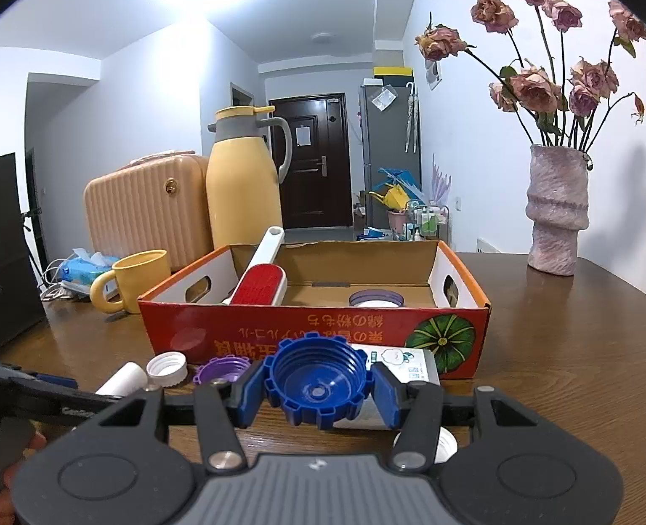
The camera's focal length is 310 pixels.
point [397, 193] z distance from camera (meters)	2.64
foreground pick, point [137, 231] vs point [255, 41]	point [137, 231]
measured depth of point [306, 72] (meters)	4.22
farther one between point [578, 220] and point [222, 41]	point [222, 41]
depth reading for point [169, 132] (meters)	2.57
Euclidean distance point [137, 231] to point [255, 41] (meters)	3.85
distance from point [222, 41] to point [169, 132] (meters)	1.35
